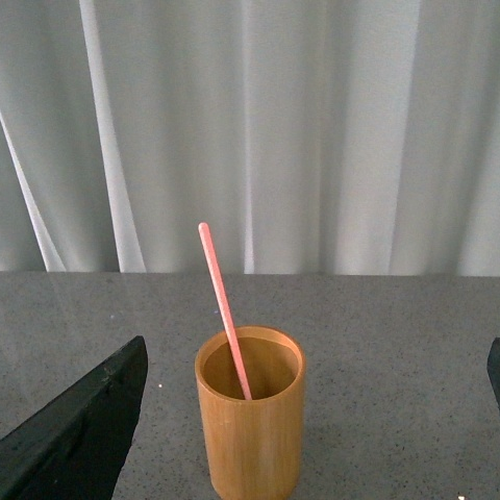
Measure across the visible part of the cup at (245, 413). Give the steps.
Actual span ≈ 7.5 cm
Edges: (201, 413), (302, 413)
Span in pixels = 302 - 201 = 101 px
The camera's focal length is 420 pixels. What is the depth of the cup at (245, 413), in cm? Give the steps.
Distance = focal length · actual span / span in pixels = 420 · 7.5 / 101 = 31.2 cm
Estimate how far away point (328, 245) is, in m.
0.651
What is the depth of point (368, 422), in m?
0.414
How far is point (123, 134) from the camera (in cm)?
53.8
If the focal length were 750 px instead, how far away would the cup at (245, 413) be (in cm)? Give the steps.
Distance = focal length · actual span / span in pixels = 750 · 7.5 / 101 = 55.7 cm
